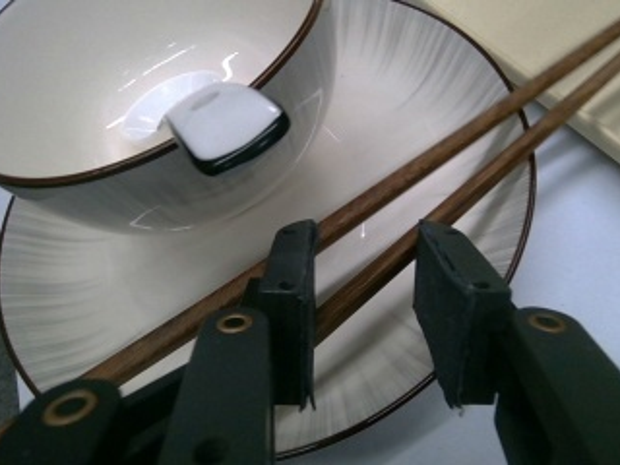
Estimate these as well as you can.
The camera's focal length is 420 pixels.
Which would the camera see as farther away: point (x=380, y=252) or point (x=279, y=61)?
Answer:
point (x=380, y=252)
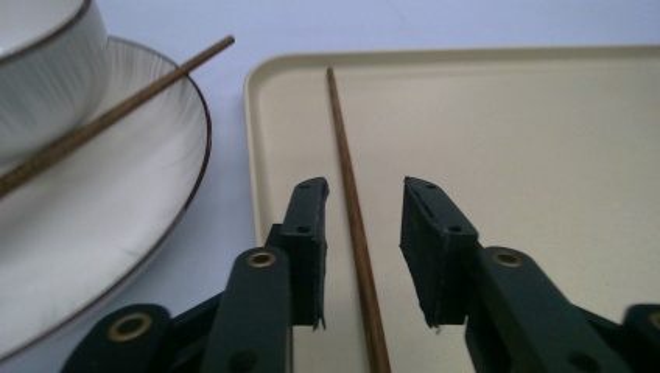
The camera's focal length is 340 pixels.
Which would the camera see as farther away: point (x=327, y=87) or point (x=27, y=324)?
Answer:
point (x=327, y=87)
